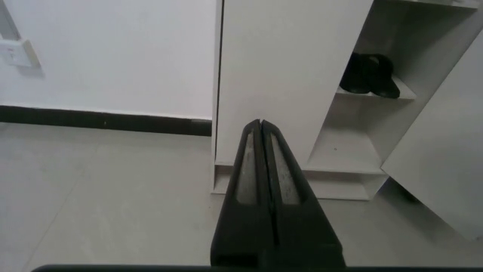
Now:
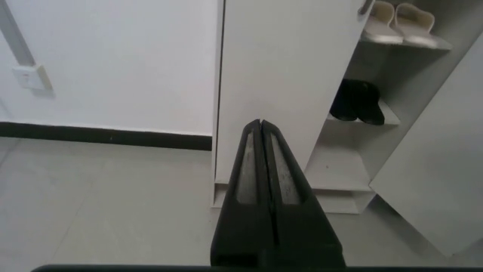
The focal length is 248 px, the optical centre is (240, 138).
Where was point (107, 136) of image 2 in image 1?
[100, 120]
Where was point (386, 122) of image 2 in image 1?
[401, 97]
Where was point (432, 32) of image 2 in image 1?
out of view
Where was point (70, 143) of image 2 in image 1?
[61, 128]
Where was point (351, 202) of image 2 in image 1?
[360, 188]
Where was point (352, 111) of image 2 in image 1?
[364, 83]
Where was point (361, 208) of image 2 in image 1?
[372, 194]
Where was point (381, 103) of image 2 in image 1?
[394, 77]
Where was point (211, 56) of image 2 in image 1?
[211, 29]
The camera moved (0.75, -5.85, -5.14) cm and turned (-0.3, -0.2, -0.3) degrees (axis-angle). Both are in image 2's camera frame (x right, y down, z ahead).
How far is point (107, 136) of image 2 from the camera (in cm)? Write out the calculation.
In image 1: (100, 120)
Lens distortion: small
Corrected for the turn = (100, 120) rotated by (0.3, 0.2, 0.3) degrees = (101, 118)
Disparity in y = 118 - 136 = -18 px
Pixels from centre = 118 - 138 = -20 px
Depth = (focal length * move down - pixels from centre * move ahead) / disparity = (248 * (-5.85) - (-20) * (-5.14)) / (-18) = (-1450.8 - 102.8) / (-18) = -1553.6 / (-18) = 86.3 cm
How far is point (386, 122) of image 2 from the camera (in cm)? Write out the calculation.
In image 1: (401, 97)
Lens distortion: small
Corrected for the turn = (401, 97) rotated by (0.3, 0.2, 0.3) degrees = (403, 96)
Disparity in y = 96 - 122 = -26 px
Pixels from centre = 96 - 138 = -42 px
Depth = (focal length * move down - pixels from centre * move ahead) / disparity = (248 * (-5.85) - (-42) * (-5.14)) / (-26) = (-1450.8 - 215.88) / (-26) = -1666.68 / (-26) = 64.1 cm
